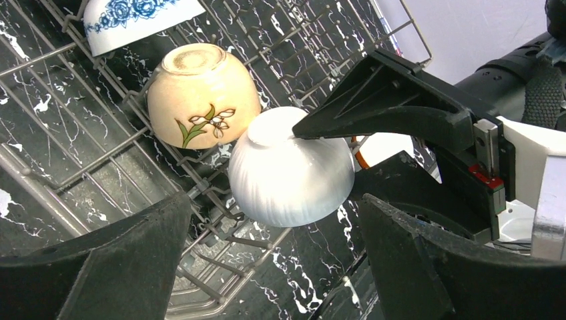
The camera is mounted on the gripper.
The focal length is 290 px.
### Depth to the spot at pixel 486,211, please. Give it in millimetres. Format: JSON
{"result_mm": 177}

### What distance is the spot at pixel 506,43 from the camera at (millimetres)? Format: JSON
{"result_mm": 571}

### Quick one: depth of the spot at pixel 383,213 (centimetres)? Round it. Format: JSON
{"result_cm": 11}

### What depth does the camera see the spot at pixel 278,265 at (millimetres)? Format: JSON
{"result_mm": 412}

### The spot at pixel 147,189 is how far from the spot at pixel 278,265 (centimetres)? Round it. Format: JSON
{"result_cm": 21}

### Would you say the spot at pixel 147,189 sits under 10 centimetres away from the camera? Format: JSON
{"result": false}

